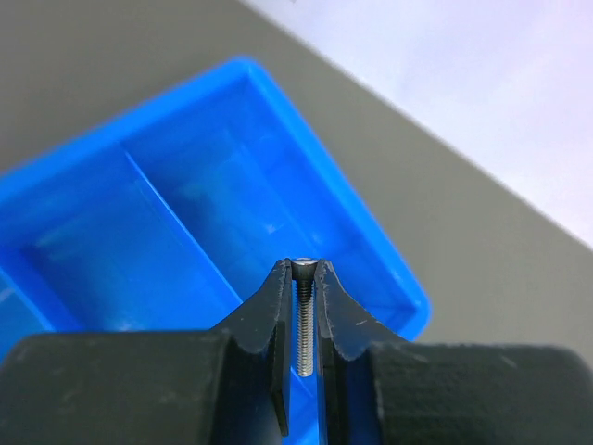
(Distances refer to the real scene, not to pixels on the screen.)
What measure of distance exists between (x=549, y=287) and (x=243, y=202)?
341 millimetres

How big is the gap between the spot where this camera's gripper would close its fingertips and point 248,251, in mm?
134

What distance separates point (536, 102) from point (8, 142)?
0.397m

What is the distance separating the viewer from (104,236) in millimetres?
244

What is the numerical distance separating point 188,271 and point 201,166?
8.0 centimetres

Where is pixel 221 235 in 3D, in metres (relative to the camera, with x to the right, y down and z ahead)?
(-0.060, 0.009, 0.273)

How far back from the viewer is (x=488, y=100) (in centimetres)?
31.6

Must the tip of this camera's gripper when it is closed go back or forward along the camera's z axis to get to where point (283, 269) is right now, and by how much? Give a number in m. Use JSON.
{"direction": "back", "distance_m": 0.018}

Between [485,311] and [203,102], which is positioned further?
[485,311]

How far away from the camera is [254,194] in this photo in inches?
11.22

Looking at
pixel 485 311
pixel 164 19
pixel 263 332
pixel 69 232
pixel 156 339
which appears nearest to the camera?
pixel 156 339

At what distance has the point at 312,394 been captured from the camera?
21.7cm

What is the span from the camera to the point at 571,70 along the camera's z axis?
26.3 centimetres

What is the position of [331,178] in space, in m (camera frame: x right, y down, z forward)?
(0.018, -0.027, 0.221)

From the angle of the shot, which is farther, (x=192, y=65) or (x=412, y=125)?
(x=412, y=125)

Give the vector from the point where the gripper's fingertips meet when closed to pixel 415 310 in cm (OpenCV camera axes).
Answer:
(7.1, 3.5, 7.7)

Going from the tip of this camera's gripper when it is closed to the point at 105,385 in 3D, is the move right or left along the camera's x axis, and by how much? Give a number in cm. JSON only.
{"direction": "left", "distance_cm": 1.8}

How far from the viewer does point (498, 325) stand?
0.352 meters

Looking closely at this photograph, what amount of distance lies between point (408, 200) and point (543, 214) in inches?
7.20

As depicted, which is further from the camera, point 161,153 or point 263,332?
point 161,153

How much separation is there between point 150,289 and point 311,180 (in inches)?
5.26

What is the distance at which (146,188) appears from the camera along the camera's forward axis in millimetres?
226

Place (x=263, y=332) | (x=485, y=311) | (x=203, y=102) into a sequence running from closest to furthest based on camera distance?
(x=263, y=332)
(x=203, y=102)
(x=485, y=311)

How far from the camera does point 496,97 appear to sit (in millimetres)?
309

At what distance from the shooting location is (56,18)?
0.866 feet

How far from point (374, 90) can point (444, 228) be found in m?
0.151

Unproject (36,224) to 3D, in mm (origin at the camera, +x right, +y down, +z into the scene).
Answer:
(-154, 1, 208)
